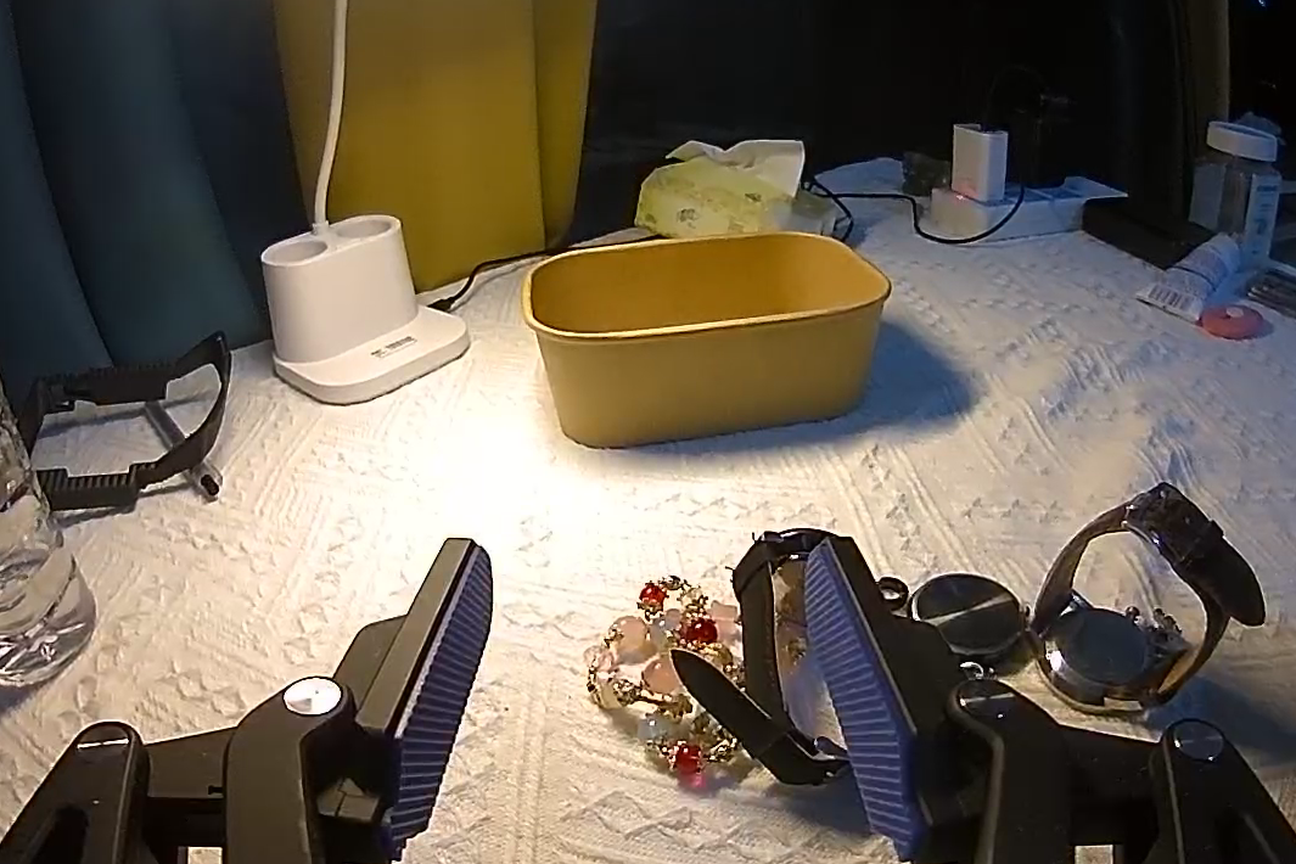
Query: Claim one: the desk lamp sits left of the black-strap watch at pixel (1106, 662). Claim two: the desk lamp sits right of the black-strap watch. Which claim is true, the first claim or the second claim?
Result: the first claim
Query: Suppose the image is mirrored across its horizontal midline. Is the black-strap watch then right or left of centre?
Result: right
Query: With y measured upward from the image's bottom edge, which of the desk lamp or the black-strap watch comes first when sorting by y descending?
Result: the desk lamp
